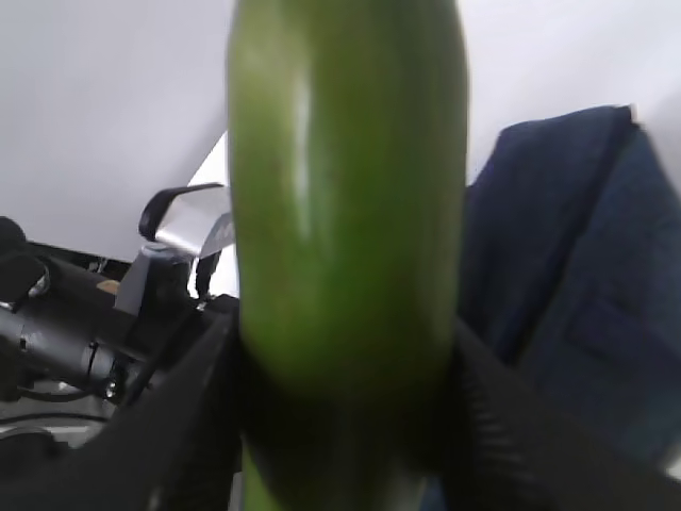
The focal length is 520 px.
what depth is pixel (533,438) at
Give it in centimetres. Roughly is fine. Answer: ~7 cm
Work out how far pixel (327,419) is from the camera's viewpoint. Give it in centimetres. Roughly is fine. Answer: ~8 cm
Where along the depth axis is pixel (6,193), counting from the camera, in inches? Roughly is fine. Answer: ~30 in
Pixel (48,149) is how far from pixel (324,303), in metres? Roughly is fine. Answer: ~0.79 m
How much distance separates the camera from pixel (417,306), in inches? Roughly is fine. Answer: ~3 in
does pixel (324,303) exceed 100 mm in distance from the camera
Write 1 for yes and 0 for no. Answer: 0
